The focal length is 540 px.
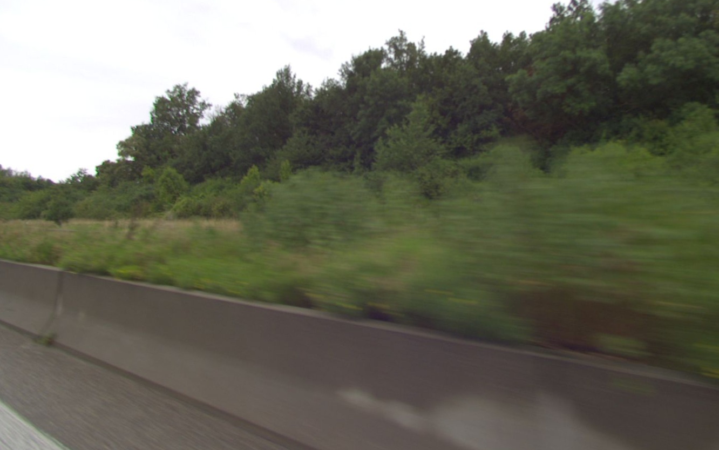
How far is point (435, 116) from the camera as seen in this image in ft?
155

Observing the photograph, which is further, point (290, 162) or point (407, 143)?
point (290, 162)

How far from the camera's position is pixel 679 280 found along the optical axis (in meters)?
2.05

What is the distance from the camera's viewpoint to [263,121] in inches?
2581

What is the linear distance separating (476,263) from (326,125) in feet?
192

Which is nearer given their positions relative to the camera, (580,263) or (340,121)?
(580,263)

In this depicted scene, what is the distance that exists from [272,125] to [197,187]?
12.0 meters

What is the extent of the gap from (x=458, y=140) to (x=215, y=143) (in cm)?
3855

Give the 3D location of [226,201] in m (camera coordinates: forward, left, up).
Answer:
(52.26, 12.92, 2.21)

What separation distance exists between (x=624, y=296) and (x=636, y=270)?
0.66ft

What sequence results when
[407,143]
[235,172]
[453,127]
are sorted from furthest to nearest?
1. [235,172]
2. [453,127]
3. [407,143]

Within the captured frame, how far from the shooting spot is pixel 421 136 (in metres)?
42.4

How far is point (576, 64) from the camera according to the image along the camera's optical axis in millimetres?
2438

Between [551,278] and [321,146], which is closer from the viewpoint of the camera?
[551,278]

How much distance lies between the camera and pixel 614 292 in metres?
2.44

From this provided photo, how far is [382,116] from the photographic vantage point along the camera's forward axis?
50.7m

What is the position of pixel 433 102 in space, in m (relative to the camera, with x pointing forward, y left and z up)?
(47.64, -6.56, 10.66)

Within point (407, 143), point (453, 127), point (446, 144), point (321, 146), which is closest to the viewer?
point (407, 143)

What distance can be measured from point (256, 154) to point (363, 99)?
17622 mm

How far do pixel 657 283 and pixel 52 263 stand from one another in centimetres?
783

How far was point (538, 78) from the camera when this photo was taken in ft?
8.70

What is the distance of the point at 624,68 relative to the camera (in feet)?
7.77

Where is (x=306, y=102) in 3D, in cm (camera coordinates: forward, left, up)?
(5993, 589, 1336)
